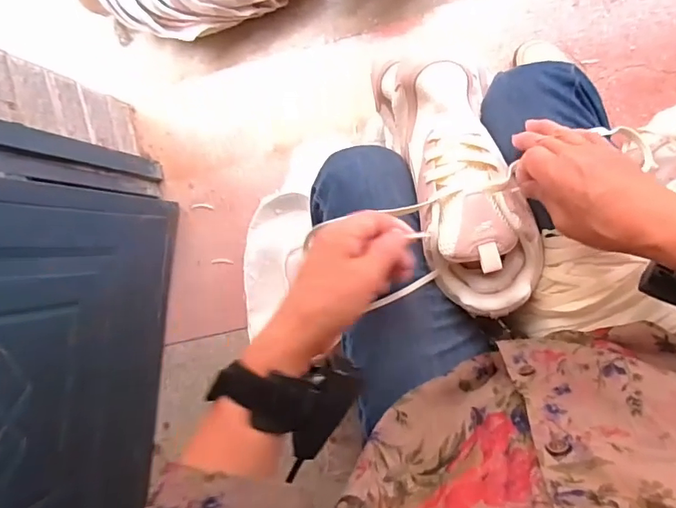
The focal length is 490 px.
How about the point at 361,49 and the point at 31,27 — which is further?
the point at 31,27

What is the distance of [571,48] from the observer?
0.814m

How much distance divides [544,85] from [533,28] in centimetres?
50.7

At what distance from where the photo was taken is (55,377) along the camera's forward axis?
2.558 ft

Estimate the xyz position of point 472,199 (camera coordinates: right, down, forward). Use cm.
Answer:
(11.2, -4.4, 38.6)

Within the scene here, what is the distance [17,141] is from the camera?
0.759 metres

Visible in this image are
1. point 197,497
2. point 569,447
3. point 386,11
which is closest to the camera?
point 569,447

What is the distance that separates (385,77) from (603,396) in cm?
32.7

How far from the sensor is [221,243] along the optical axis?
3.321ft

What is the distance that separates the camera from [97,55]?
1.094 meters

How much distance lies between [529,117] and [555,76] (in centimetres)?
6.1

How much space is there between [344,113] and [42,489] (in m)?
0.738

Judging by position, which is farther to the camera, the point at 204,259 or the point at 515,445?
the point at 204,259

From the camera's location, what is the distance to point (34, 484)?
75.5 centimetres

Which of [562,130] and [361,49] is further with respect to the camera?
[361,49]

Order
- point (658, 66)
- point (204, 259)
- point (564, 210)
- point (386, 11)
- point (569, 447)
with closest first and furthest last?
point (569, 447), point (564, 210), point (658, 66), point (386, 11), point (204, 259)

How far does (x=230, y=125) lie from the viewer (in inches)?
40.10

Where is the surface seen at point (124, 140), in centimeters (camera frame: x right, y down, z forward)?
(-40.2, -22.2, 100.8)

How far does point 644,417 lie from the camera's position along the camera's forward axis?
0.252 metres

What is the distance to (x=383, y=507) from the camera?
0.294m

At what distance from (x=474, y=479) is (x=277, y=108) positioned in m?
0.835

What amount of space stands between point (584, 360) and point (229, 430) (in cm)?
23.2

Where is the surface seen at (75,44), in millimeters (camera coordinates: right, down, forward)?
(-531, -435, 1082)
